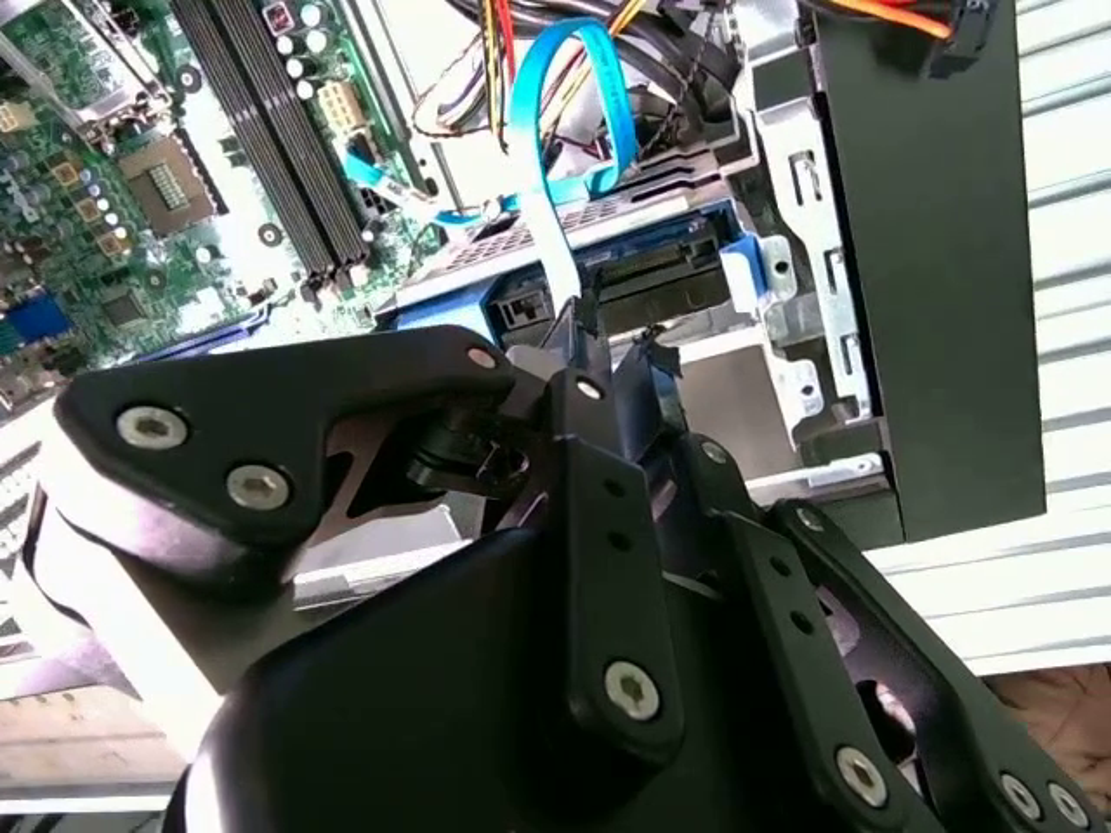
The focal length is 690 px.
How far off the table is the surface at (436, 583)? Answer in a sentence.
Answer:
It's 27.5 cm up.
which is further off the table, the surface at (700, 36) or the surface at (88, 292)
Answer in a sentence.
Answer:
It's the surface at (700, 36).
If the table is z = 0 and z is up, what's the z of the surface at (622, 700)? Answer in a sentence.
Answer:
Its height is 28.7 cm.
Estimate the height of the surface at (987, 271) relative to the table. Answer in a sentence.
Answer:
It's 17.2 cm up.
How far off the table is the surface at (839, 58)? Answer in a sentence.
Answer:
It's 17.1 cm up.
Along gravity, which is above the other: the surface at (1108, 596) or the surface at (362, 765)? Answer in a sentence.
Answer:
The surface at (362, 765) is higher.
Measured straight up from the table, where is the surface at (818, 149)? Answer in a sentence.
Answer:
It's 16.6 cm up.
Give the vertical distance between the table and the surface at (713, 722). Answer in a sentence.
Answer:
It's 27.9 cm up.
